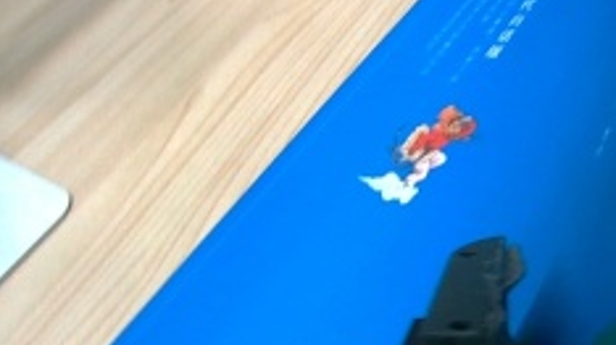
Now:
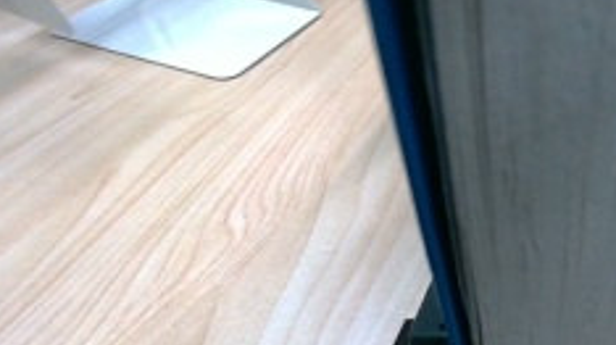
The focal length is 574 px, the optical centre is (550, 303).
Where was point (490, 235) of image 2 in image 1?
moved
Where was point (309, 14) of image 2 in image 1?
out of view
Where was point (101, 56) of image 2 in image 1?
out of view
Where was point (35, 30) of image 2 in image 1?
out of view
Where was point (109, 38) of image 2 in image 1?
out of view
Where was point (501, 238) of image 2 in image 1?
moved
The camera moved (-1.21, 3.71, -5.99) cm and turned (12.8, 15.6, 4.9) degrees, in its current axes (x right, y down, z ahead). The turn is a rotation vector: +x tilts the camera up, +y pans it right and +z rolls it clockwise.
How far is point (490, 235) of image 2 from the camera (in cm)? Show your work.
Same point in image 1: it moved, so can't triangulate
Estimated depth ≈ 5.5 cm
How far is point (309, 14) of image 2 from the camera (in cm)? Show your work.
Same point in image 1: out of view, so can't triangulate
Estimated depth ≈ 35.8 cm
